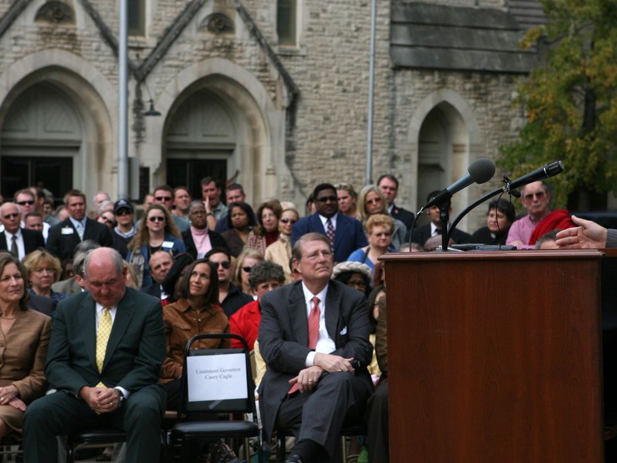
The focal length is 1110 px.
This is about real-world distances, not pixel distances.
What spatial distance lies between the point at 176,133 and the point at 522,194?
15.4m

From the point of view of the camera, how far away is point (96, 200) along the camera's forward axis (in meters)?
16.5

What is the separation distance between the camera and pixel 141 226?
1113cm

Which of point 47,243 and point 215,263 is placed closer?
point 215,263

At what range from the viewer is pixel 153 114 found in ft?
70.1

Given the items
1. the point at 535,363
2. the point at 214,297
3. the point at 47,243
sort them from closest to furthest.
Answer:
1. the point at 535,363
2. the point at 214,297
3. the point at 47,243

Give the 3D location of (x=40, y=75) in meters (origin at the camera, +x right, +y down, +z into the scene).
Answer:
(-5.28, -3.08, 21.98)

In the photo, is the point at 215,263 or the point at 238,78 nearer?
the point at 215,263

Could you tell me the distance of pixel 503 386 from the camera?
3982 mm

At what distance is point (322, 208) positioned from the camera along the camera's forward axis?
11289 millimetres

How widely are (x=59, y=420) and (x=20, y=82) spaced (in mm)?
16062

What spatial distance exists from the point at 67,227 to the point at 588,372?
30.6 feet

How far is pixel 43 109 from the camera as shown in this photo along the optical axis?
22573mm

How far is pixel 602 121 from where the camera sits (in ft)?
75.5

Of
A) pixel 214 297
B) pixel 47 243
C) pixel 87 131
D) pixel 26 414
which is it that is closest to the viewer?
pixel 26 414

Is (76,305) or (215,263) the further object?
(215,263)

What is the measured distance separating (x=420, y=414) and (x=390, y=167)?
69.7 ft

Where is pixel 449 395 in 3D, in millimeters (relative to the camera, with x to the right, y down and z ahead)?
(515, 601, 4056)

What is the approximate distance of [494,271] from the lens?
401 cm

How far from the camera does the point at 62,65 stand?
21952 mm

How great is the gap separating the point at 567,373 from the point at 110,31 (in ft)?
64.6

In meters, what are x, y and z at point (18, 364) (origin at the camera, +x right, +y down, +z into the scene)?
(-1.92, 0.88, 7.39)

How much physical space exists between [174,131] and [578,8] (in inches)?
347
